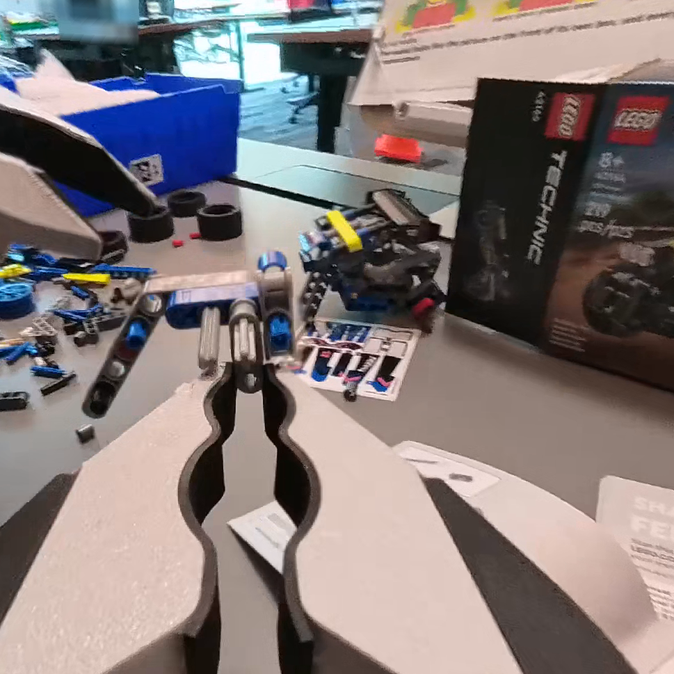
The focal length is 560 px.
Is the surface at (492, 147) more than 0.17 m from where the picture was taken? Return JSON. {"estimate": true}
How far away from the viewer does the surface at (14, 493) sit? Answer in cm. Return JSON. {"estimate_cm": 24.2}
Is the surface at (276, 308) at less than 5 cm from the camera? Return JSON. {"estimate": false}
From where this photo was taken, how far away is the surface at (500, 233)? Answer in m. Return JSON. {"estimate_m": 0.359}
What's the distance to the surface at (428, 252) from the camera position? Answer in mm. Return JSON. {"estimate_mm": 384}
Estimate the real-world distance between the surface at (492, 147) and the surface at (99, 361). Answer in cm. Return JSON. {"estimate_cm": 26.7}
